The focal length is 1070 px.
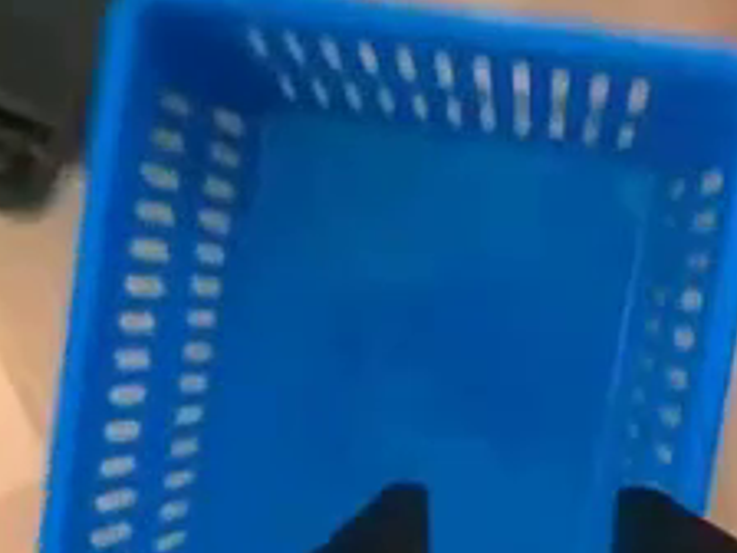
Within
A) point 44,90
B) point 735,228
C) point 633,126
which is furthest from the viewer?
point 44,90

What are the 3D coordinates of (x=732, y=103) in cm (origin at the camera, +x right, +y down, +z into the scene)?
(6.1, -2.9, 17.8)

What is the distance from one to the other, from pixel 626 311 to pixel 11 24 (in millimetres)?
153

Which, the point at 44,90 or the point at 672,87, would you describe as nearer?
the point at 672,87

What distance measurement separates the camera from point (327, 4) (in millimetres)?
182

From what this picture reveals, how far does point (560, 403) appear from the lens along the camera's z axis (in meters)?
0.229

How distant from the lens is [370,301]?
23.7 cm

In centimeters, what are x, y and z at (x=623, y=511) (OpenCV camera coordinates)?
(2.4, 2.2, 9.8)

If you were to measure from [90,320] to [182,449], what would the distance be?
0.189 feet

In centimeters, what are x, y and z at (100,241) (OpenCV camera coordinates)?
(-4.5, -0.6, 18.6)

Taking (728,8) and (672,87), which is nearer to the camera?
(672,87)

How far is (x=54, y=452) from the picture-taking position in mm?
185

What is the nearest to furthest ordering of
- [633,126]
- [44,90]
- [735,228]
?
[735,228] → [633,126] → [44,90]

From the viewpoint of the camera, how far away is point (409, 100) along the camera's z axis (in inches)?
8.61

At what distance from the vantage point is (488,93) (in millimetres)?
205

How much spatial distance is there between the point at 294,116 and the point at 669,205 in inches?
3.29

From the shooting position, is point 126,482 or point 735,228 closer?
point 735,228

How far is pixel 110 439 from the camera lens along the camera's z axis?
0.653ft

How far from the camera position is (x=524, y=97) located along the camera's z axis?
0.203m

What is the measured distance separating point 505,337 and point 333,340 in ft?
0.125

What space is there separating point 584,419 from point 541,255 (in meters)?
0.037

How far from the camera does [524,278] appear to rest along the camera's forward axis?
0.757ft

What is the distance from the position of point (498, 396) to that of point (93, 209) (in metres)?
0.096
